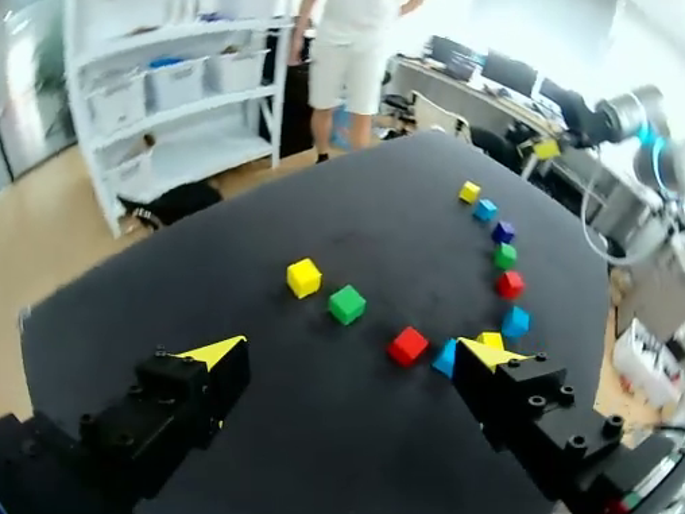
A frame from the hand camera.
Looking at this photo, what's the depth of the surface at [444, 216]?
approximately 51.5 cm
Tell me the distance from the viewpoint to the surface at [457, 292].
approximately 39.5 cm
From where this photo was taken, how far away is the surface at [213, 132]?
approximately 175.3 cm
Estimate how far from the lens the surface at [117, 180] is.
approximately 106.2 cm
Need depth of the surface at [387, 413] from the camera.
approximately 26.9 cm
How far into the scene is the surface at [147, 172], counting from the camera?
approximately 118.1 cm
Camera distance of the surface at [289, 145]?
approximately 194.5 cm
